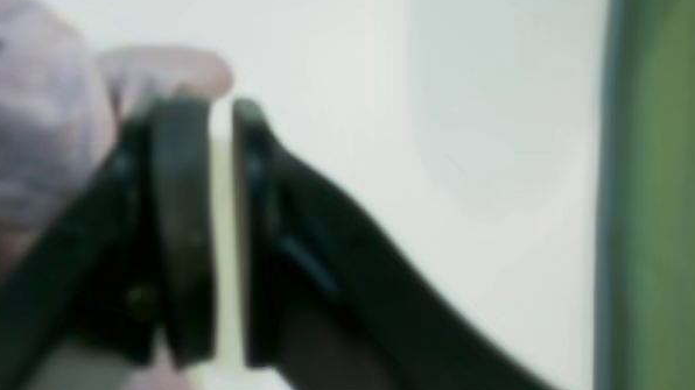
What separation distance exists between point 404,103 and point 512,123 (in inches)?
1.81

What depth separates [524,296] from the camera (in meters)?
0.253

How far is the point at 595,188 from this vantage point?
0.276 metres

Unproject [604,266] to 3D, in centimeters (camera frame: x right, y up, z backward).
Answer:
(9.5, -2.7, -26.8)

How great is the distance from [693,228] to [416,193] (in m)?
0.117

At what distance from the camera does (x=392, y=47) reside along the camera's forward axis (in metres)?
0.260

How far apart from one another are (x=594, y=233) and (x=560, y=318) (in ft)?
0.123

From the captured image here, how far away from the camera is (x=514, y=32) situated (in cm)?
28.3

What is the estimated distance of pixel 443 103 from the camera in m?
0.262

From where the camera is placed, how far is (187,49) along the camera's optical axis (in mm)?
225

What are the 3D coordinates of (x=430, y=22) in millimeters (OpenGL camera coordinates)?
(32, 70, -269)

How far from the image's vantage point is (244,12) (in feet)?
0.787

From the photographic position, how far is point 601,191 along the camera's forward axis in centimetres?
27.7

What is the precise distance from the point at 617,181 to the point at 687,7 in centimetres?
9.4

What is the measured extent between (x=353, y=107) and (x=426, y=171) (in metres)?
0.036

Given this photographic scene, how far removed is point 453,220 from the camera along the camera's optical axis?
250 mm

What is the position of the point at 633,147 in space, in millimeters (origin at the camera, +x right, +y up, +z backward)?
(112, 19, -286)
